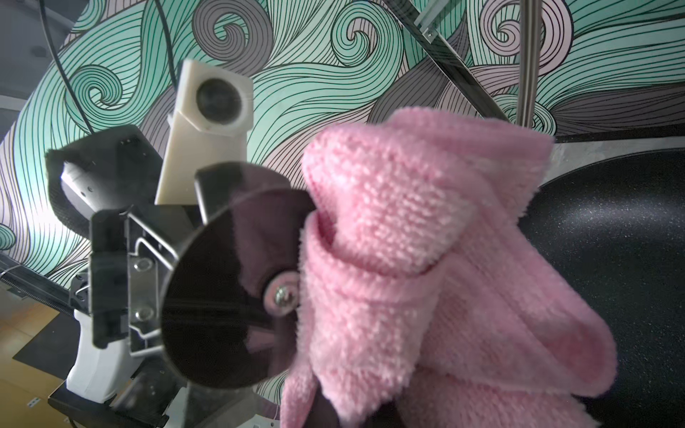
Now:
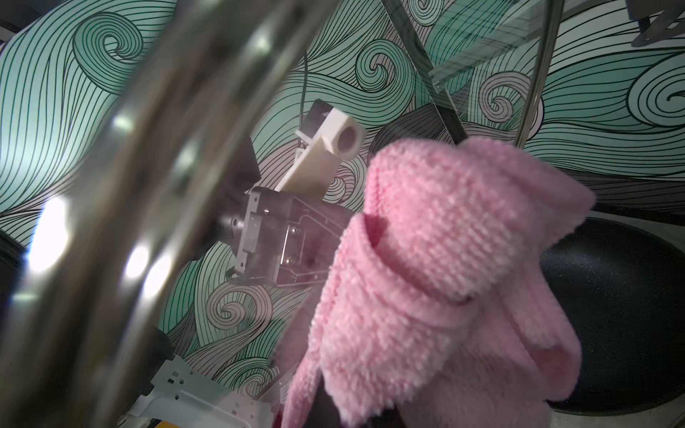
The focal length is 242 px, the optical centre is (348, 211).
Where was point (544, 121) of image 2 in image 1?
[575, 34]
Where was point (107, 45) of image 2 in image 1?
[93, 97]
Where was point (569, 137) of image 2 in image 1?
[613, 45]
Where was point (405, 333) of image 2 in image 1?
moved
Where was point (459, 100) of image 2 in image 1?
[459, 42]
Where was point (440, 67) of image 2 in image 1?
[426, 9]
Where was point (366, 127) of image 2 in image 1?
[357, 106]
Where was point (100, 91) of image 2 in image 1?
hidden
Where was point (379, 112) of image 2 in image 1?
[368, 85]
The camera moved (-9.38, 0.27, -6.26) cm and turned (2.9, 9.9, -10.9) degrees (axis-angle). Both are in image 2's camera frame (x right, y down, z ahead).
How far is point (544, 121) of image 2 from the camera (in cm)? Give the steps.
In image 1: (575, 34)
Lens distortion: small, but non-square pixels can throw off triangulation
Depth: about 52.6 cm
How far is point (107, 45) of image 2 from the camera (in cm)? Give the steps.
In image 1: (93, 97)
Lens distortion: small, but non-square pixels can throw off triangulation
Depth: about 52.4 cm
